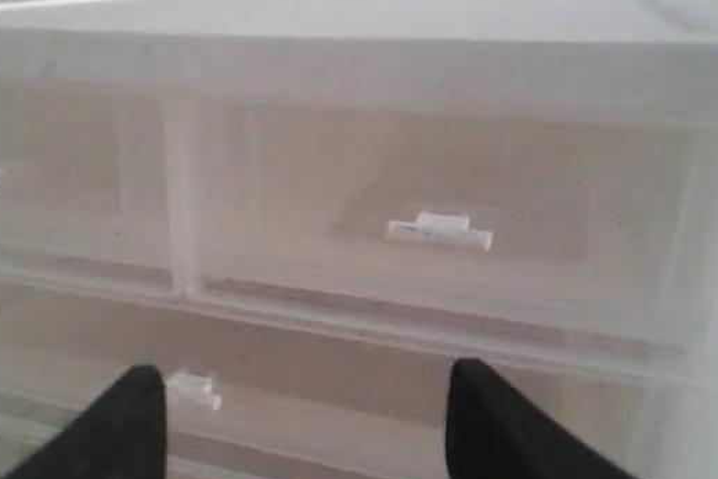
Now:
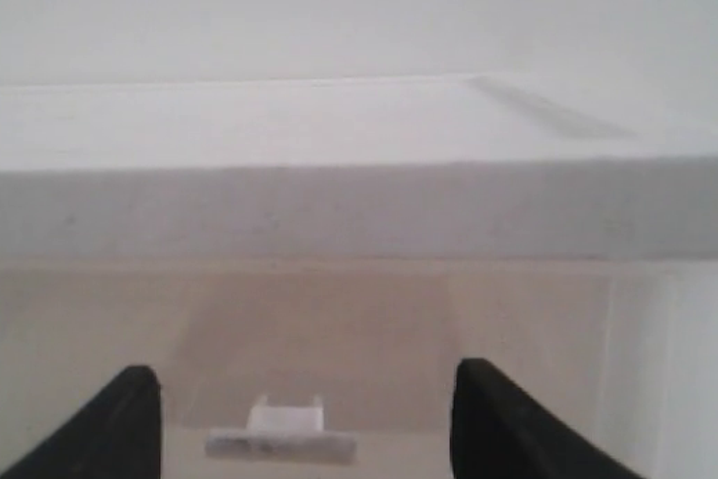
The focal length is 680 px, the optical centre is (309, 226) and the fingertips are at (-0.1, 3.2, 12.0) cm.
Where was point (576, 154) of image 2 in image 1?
[679, 39]
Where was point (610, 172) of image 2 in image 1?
[703, 52]
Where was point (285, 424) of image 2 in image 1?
[442, 223]
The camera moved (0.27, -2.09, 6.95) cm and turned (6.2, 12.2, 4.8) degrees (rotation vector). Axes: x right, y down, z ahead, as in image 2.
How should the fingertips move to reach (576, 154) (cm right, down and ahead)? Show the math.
Same point in image 1: (679, 39)
Lens distortion: small
With the camera's turn undone = (679, 39) rotated by (-6.2, -12.2, -4.8) degrees = (491, 107)
Shift in x = 491 − 576 = -85 px
Pixels from centre = 491 − 309 = 182 px
Depth = (focal length × move right − pixels from centre × move ahead) ÷ shift = (680 × 0.27 − 182 × 6.95) ÷ (-85) = (183.6 − 1264.9) ÷ (-85) = -1081.3 ÷ (-85) = 12.7 cm
Right of the camera = (x − centre x) × depth ÷ focal length = (576 − 309) × 12.7 ÷ 680 = 5.0 cm
Down from the camera = (y − centre y) × depth ÷ focal length = (154 − 226) × 12.7 ÷ 680 = -1.3 cm
Offset = (right, down, depth) − fingertips = (5.0, -1.3, 12.7) − (-0.1, 3.2, 12.0) = (5.1, -4.5, 0.7) cm
Between the fingers? no
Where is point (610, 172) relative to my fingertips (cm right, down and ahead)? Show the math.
Same point in image 1: (703, 52)
Lens distortion: small
With the camera's turn undone = (703, 52) rotated by (-6.2, -12.2, -4.8) degrees = (512, 117)
Shift in x = 512 − 610 = -98 px
Pixels from centre = 512 − 309 = 203 px
Depth = (focal length × move right − pixels from centre × move ahead) ÷ shift = (680 × 0.27 − 203 × 6.95) ÷ (-98) = (183.6 − 1410.85) ÷ (-98) = -1227.25 ÷ (-98) = 12.5 cm
Right of the camera = (x − centre x) × depth ÷ focal length = (610 − 309) × 12.5 ÷ 680 = 5.5 cm
Down from the camera = (y − centre y) × depth ÷ focal length = (172 − 226) × 12.5 ÷ 680 = -1.0 cm
Offset = (right, down, depth) − fingertips = (5.5, -1.0, 12.5) − (-0.1, 3.2, 12.0) = (5.6, -4.2, 0.5) cm
Between the fingers? no
